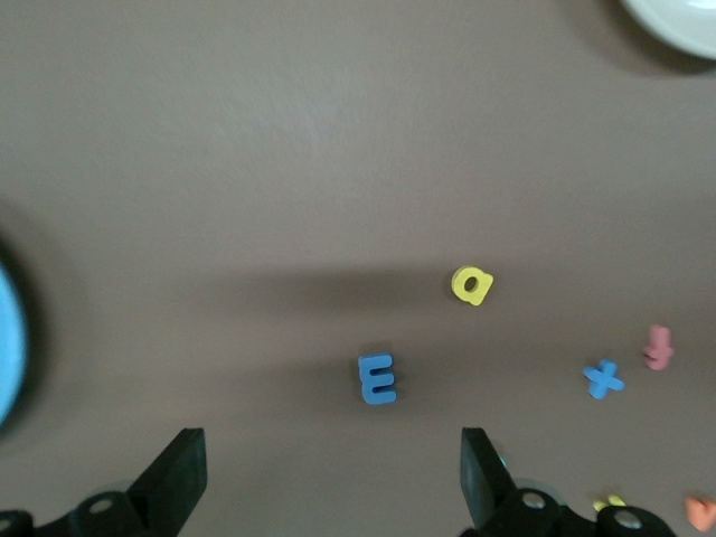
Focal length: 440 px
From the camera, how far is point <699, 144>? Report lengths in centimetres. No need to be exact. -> Somewhere near 30 cm.
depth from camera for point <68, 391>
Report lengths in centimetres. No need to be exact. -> Close to 30 cm.
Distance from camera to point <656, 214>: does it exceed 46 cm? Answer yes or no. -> no
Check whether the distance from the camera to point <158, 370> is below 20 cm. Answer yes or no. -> no
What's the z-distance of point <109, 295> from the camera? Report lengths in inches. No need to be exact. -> It's 11 in away.
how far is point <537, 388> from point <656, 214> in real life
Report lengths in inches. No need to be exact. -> Looks like 6 in.
